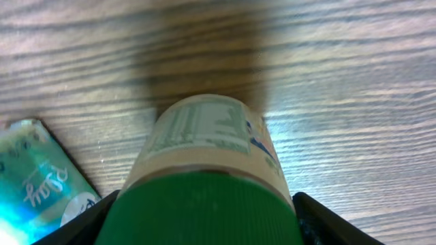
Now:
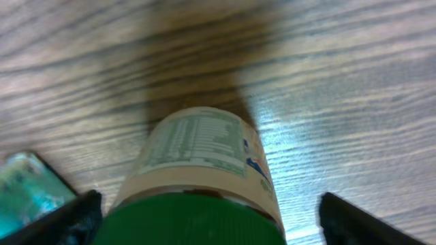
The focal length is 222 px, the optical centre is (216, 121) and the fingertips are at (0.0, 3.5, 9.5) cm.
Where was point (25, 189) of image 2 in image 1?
[30, 156]
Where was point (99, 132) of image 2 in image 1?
[114, 104]
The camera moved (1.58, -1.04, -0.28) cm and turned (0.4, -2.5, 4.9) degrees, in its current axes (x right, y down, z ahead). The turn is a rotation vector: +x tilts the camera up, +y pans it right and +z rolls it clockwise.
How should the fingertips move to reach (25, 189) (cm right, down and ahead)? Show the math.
In image 1: (30, 156)
Lens distortion: small
Without the rotation = (30, 156) rotated by (-0.4, 2.5, -4.9) degrees = (49, 171)
Disparity in x = 49 - 25 = 24 px
Pixels from centre = 49 - 216 = -167 px
Depth = (focal length * move right - pixels from centre * move ahead) / disparity = (222 * 1.58 - (-167) * (-0.28)) / 24 = (350.76 - 46.76) / 24 = 304 / 24 = 12.7 cm
Right of the camera ≈ -11.1 cm
Down from the camera ≈ 4.0 cm
From the fingertips = (right, down, depth) - fingertips = (-11.1, 4.0, 12.7) - (0.0, 3.5, 9.5) = (-11.1, 0.5, 3.2) cm
If I closed now, would that point be between the fingertips? no
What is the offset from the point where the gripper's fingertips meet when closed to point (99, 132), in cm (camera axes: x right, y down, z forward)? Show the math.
In image 1: (114, 104)
Lens distortion: small
Without the rotation = (114, 104) rotated by (-0.4, 2.5, -4.9) degrees = (125, 114)
Disparity in x = 125 - 99 = 26 px
Pixels from centre = 125 - 216 = -91 px
Depth = (focal length * move right - pixels from centre * move ahead) / disparity = (222 * 1.58 - (-91) * (-0.28)) / 26 = (350.76 - 25.48) / 26 = 325.28 / 26 = 12.5 cm
Right of the camera = (x - centre x) * depth / focal length = (99 - 216) * 12.5 / 222 = -6.6 cm
Down from the camera = (y - centre y) * depth / focal length = (132 - 121) * 12.5 / 222 = 0.6 cm
From the fingertips = (right, down, depth) - fingertips = (-6.6, 0.6, 12.5) - (0.0, 3.5, 9.5) = (-6.6, -2.9, 3.0) cm
If I closed now, would that point be between the fingertips? no
